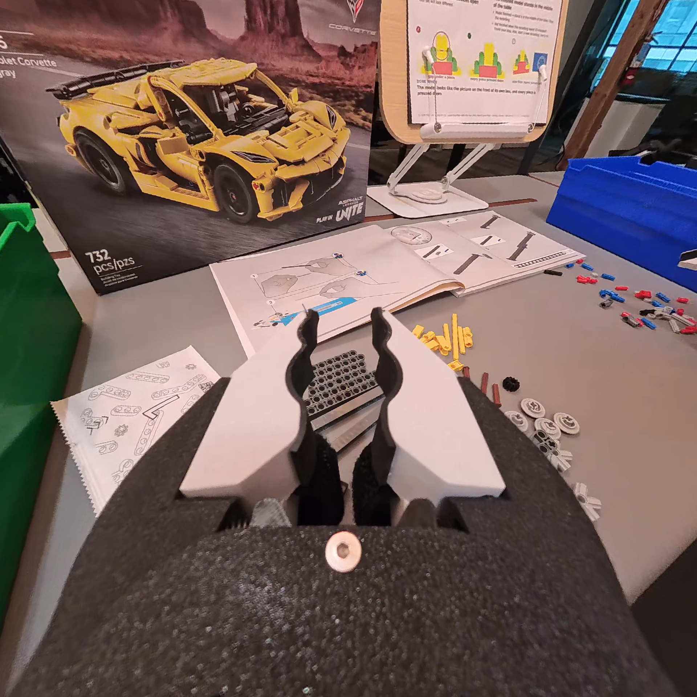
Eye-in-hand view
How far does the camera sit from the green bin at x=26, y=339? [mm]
188
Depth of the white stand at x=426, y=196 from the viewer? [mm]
589
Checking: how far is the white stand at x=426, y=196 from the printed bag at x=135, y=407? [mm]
601
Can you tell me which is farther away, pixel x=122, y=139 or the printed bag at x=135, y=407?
pixel x=122, y=139
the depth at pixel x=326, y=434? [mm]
215
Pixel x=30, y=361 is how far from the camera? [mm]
188
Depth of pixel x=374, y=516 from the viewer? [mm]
176
